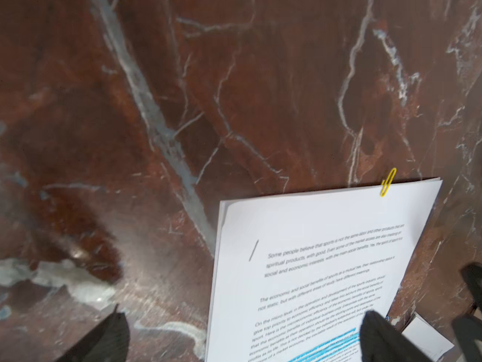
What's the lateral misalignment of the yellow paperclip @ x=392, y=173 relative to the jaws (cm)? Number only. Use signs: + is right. 11
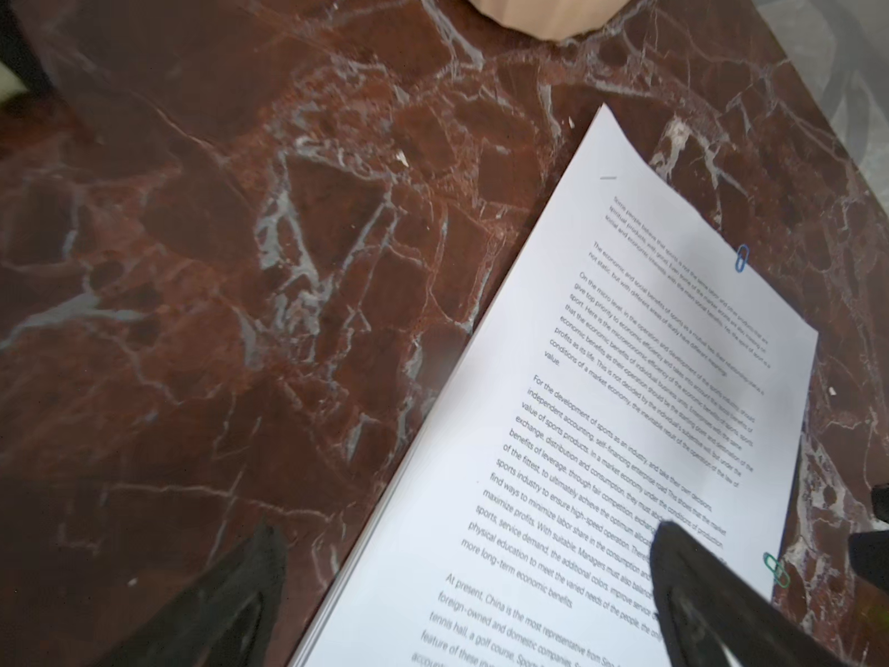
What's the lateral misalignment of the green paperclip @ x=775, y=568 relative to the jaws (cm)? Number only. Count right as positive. 18
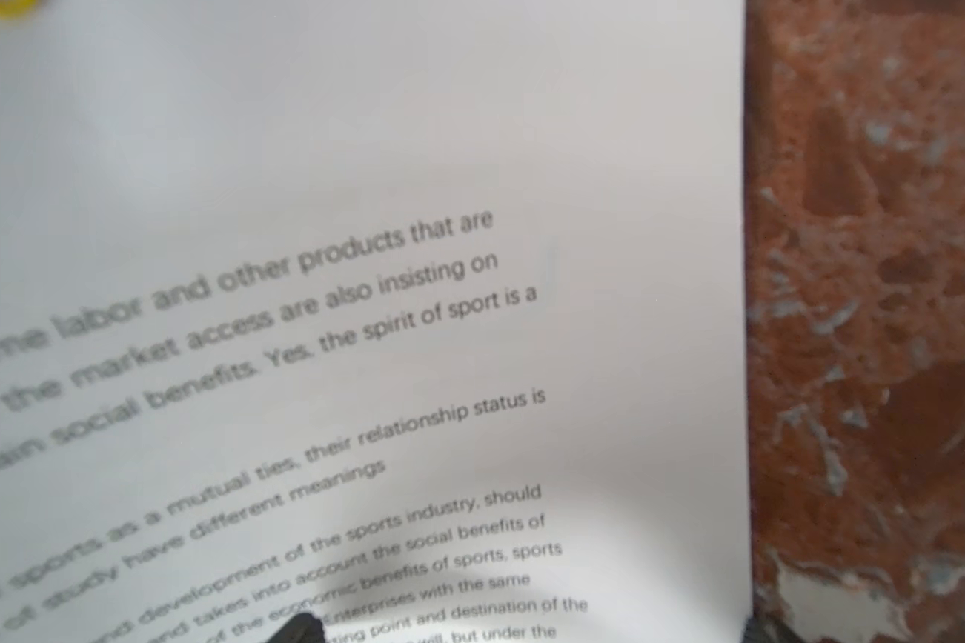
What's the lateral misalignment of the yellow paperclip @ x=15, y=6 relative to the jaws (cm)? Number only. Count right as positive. -7
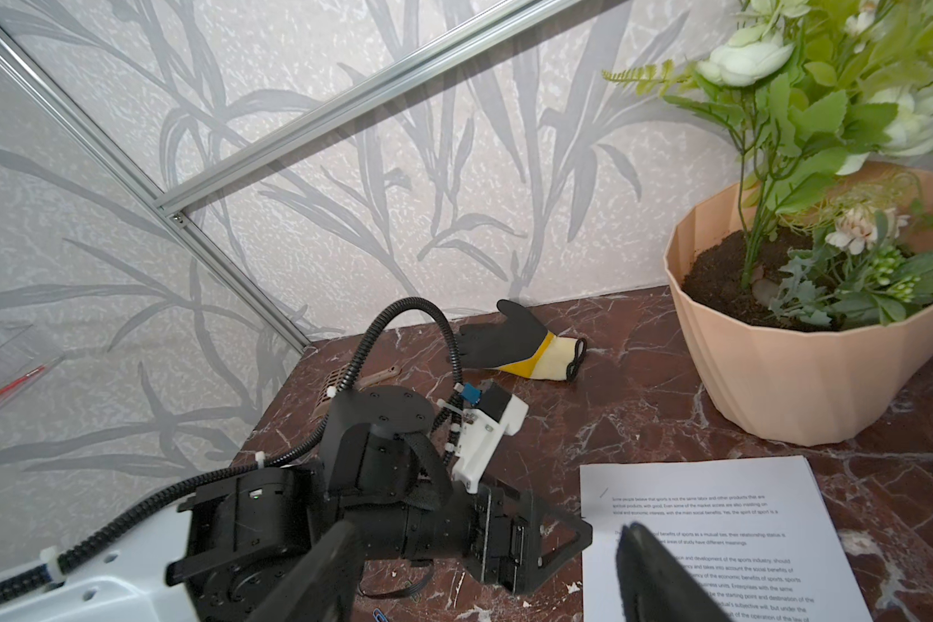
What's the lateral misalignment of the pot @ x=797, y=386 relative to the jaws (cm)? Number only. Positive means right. 24
